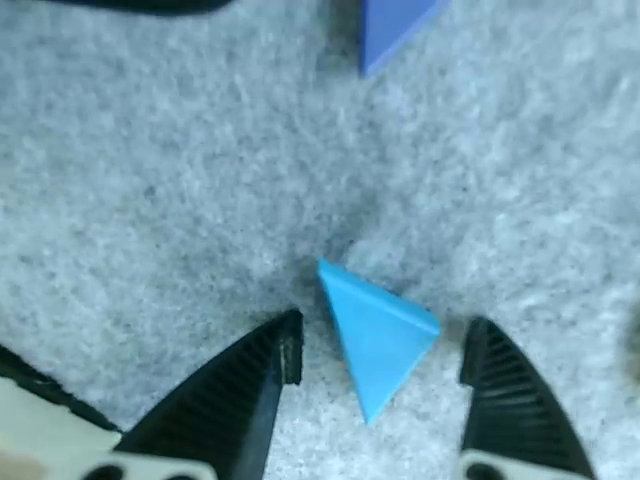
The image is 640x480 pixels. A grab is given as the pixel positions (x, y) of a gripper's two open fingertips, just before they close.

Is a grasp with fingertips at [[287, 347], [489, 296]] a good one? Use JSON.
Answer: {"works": true}

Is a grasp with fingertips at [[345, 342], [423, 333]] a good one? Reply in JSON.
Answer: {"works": false, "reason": "too_narrow"}

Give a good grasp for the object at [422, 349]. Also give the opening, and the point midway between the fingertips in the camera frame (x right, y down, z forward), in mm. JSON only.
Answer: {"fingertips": [[299, 348], [479, 306]], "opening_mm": 46, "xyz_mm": [14, 22, 113]}

